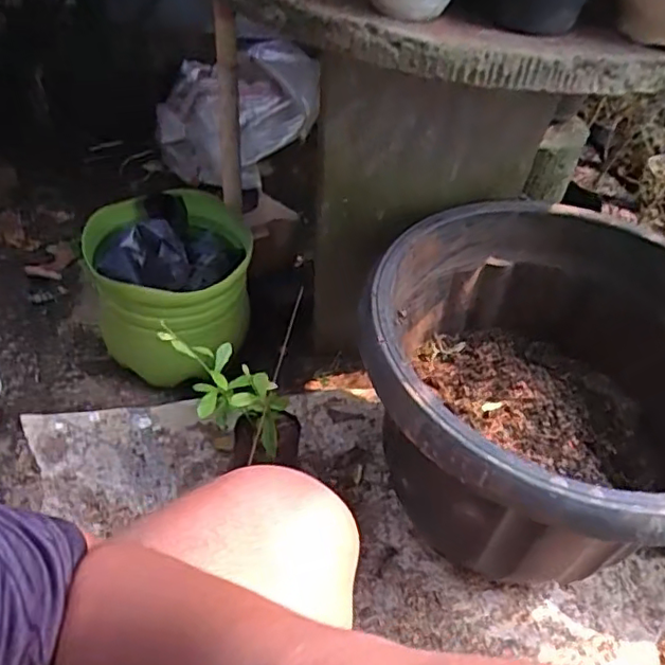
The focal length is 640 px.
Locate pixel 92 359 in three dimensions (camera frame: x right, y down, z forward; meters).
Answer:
(-0.408, 0.046, 1.085)

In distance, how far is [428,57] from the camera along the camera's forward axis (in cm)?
59.4

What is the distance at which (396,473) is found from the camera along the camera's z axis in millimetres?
843

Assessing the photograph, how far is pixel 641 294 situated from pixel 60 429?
0.892 metres

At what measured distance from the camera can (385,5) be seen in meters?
0.613

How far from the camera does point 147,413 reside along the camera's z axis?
3.350ft

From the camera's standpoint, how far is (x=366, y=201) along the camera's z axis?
3.233 feet

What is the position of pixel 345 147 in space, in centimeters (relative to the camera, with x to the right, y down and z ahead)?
(1.9, -27.0, 93.1)

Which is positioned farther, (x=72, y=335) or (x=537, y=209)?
(x=72, y=335)

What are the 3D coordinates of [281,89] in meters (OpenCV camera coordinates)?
(-0.135, -0.638, 1.675)

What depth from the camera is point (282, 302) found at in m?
1.392

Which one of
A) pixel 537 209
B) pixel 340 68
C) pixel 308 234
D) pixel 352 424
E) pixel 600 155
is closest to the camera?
pixel 340 68

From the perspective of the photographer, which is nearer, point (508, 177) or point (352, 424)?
point (508, 177)

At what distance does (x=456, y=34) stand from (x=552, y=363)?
1.773 ft

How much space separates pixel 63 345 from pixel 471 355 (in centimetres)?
69.6

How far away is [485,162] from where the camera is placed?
0.878 m

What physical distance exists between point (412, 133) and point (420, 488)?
0.476 metres

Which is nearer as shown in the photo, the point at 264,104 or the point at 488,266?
the point at 488,266

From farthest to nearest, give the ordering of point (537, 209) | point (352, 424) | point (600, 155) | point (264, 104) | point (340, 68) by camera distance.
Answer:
point (264, 104) > point (600, 155) > point (352, 424) > point (537, 209) > point (340, 68)

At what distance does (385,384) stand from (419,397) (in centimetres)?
5.3

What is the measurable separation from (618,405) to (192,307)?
25.48 inches

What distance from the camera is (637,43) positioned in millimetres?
628

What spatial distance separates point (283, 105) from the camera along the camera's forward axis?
1674 millimetres
